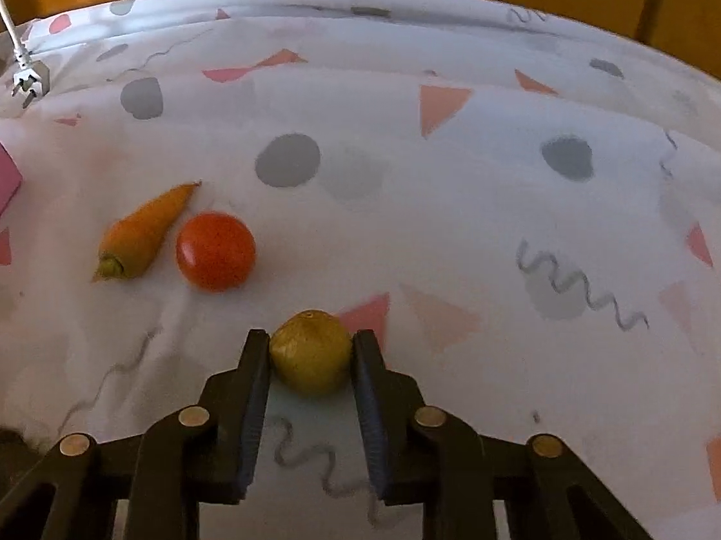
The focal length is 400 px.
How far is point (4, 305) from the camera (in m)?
0.14
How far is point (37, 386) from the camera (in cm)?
11.9
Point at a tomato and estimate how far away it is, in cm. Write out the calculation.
Position in the image: (216, 252)
Edge pixels: (216, 212), (216, 291)
Apparent span = 291 - 212 = 79 px
Real span ≈ 2.8 cm
Distance from the camera = focal length * real span / apparent span = 400 * 2.8 / 79 = 14.2 cm
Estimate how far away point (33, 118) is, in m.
0.22
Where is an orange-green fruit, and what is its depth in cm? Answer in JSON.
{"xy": [309, 350], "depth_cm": 10.8}
